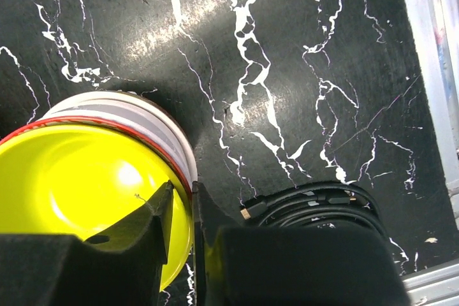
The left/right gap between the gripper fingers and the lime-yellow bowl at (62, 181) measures 7.5 centimetres left.
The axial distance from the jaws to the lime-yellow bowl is 1.7 centimetres.
